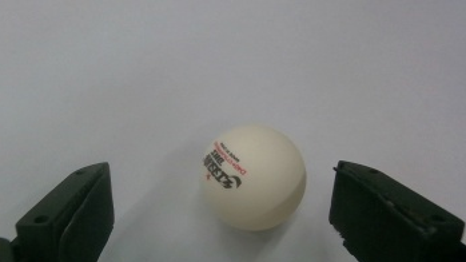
Q1. Hey, how wide's the white ball?
A1. 0.036m wide.

Q2. Depth of the white ball from the viewer?
A2. It's roughly 0.094m from the lens.

